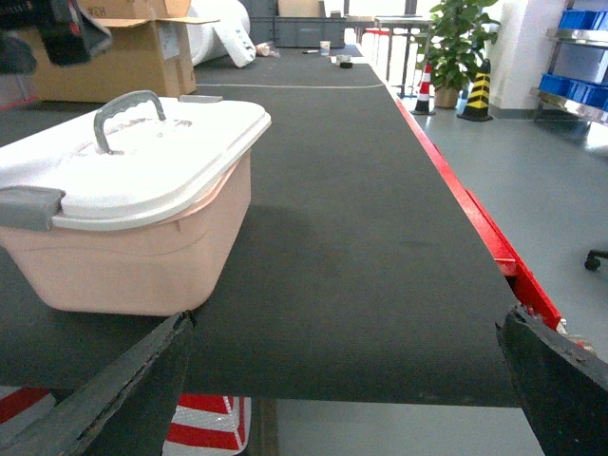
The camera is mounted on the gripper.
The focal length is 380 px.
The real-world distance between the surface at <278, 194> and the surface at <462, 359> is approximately 42 cm.
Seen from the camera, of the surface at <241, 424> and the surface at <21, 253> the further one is the surface at <241, 424>.
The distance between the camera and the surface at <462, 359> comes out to 39 cm.
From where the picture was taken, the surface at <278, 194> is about 69 cm away.
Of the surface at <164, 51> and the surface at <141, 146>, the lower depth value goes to the surface at <141, 146>.
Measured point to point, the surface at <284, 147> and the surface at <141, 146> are 54 cm apart.
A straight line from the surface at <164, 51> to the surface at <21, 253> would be 110 cm long.
